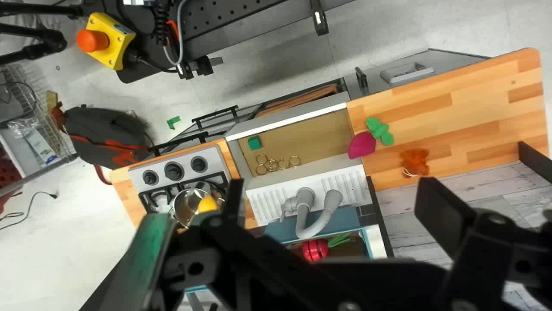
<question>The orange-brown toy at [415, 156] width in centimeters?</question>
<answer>5.2</answer>
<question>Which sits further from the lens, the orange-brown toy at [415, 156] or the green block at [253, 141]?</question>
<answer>green block</answer>
